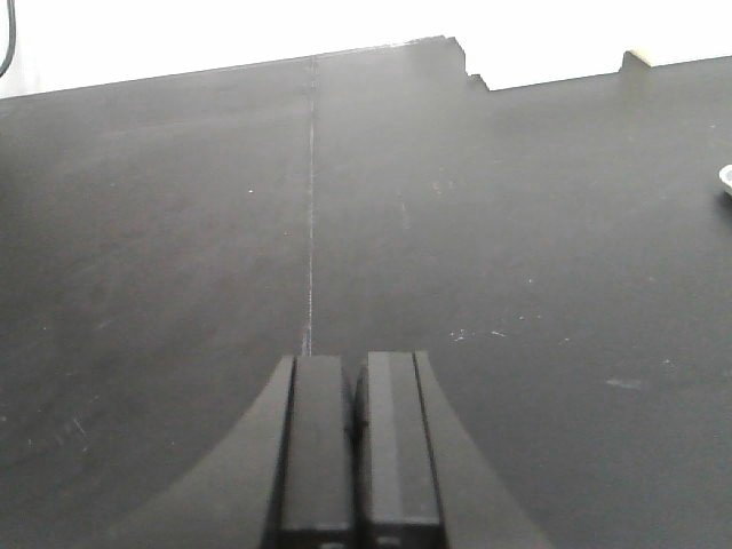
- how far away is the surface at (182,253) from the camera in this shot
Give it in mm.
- 400 mm.
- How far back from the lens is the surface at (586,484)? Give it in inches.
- 9.0 in.
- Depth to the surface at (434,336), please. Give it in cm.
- 30.4 cm.
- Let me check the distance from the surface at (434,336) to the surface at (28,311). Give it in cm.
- 26.2 cm.
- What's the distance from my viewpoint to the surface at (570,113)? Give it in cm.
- 50.0 cm.
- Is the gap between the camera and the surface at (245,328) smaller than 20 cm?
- No.
